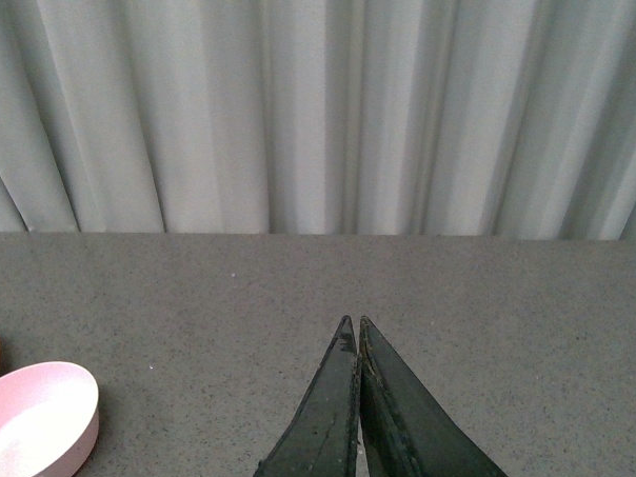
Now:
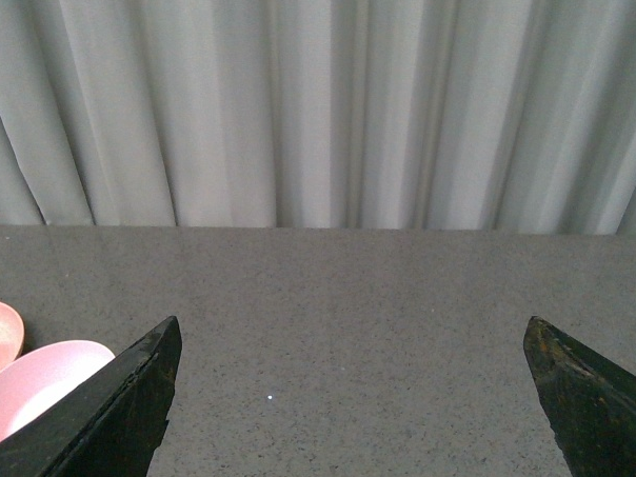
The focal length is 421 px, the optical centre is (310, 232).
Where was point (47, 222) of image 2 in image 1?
[30, 229]
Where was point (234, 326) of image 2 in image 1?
[224, 342]
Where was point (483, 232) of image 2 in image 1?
[483, 238]
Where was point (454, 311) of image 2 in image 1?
[455, 323]
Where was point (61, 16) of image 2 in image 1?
[39, 12]
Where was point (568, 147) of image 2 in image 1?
[571, 151]
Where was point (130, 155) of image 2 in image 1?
[115, 159]
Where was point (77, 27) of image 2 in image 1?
[56, 25]
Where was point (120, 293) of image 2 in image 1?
[104, 305]
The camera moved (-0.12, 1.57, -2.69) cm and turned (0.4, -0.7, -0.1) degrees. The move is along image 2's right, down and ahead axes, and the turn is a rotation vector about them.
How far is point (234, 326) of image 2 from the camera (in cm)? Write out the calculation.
Match in image 1: (224, 342)
Lens distortion: small
Without the rotation = (224, 342) rotated by (-0.4, 0.7, 0.1) degrees = (229, 345)
Shift in y = 345 - 326 = 19 px
Pixels from centre = 345 - 232 = 113 px
Depth = (focal length · move down - pixels from centre · move ahead) / shift = (421 · 1.57 - 113 · (-2.69)) / 19 = (660.97 - (-303.97)) / 19 = 964.94 / 19 = 50.8 cm
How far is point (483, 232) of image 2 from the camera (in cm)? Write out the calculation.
Match in image 1: (483, 238)
Lens distortion: small
Without the rotation = (483, 238) rotated by (-0.4, 0.7, 0.1) degrees = (489, 241)
Shift in y = 241 - 232 = 9 px, too small to triangulate
Estimated depth ≈ 71.9 cm
